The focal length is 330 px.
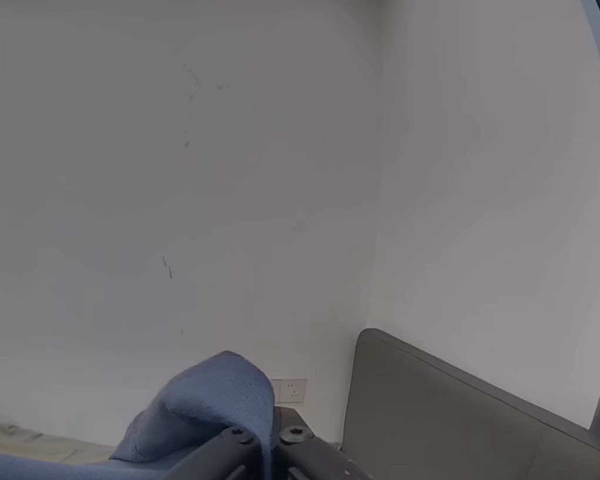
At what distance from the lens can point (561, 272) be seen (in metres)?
0.47

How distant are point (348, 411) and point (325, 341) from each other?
27.2cm

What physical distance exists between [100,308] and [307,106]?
955mm

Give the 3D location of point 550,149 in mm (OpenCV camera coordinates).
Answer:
(471, -177, 504)

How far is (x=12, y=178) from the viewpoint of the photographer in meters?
0.83

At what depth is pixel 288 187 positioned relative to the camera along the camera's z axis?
1075 millimetres

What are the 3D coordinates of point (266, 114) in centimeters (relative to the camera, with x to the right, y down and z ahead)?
(-10.6, -41.9, 106.3)

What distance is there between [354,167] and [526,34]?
706 millimetres

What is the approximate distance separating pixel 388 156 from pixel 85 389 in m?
1.30

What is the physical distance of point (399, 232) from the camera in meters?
1.01

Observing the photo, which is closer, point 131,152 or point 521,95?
point 521,95

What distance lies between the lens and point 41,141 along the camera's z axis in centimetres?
85.8

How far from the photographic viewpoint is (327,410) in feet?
3.58

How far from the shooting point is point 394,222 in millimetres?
1048

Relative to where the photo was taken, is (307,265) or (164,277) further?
(307,265)

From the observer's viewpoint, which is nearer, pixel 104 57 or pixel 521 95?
pixel 521 95

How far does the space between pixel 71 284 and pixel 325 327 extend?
2.790ft

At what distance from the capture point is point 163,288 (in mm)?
964

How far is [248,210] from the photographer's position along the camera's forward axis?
103.9 cm

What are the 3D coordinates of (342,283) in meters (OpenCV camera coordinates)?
(0.146, 0.146, 1.115)

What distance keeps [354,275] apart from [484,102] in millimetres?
682
